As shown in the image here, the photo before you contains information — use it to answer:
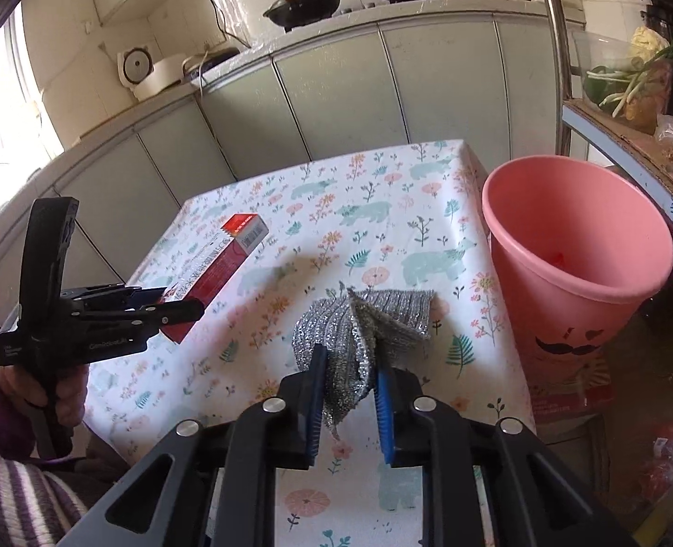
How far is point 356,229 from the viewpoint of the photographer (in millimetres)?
294

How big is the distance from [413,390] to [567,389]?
0.36m

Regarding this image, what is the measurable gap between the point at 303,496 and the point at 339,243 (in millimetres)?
225

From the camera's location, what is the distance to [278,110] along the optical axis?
0.96 meters

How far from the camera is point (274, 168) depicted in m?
1.16

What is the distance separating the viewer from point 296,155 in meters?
1.10

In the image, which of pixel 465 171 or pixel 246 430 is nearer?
pixel 246 430

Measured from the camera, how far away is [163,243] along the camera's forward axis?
1.467 ft

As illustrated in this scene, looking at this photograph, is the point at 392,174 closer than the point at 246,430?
No

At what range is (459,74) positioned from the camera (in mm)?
729

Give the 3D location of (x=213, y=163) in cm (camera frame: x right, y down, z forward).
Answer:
(-52.8, -46.7, 107.9)

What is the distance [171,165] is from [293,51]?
59.4 cm

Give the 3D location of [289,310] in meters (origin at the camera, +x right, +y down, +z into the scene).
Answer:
(-0.040, 0.031, 0.240)

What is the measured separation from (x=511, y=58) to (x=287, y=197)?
3.030 feet

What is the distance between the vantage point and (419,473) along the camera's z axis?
119 millimetres

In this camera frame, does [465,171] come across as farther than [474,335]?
Yes

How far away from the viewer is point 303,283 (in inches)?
10.25

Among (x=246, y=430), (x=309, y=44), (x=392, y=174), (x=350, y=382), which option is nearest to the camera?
(x=246, y=430)

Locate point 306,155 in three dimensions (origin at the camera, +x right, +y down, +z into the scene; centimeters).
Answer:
(-12.3, -47.7, 109.2)

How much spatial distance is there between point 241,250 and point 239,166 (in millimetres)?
1090

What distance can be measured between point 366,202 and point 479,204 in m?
0.13

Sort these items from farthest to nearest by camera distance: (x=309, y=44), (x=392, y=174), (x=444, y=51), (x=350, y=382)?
(x=309, y=44)
(x=444, y=51)
(x=392, y=174)
(x=350, y=382)

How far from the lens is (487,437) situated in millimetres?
64
